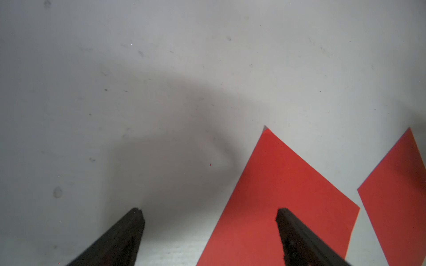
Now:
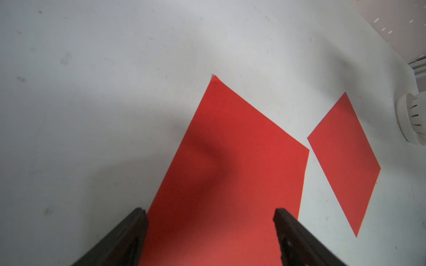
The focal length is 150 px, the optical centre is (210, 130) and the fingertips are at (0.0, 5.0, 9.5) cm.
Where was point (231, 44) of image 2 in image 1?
[282, 90]
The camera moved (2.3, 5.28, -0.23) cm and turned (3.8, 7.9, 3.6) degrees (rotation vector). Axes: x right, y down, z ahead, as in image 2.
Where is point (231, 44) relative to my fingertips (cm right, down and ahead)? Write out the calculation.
Match in image 1: (282, 90)
Lens distortion: small
Corrected for the turn = (282, 90) rotated by (-3.8, -7.9, -3.6) degrees = (255, 99)
Parallax in y = 99 - 44 = 55 px
Pixels from centre = 99 - 130 = -31 px
Depth = (focal length · move down - pixels from centre · move ahead) / parallax = (150 · 5.28 - (-31) · (-0.23)) / 55 = (792 - 7.13) / 55 = 784.87 / 55 = 14.3 cm
Right of the camera ≈ 2.0 cm
Down from the camera ≈ -7.7 cm
Offset = (right, down, depth) - fingertips = (2.0, -7.7, 14.3) - (0.0, 5.0, 9.5) = (2.0, -12.7, 4.8) cm
Would closing now pinch that exact spot? no
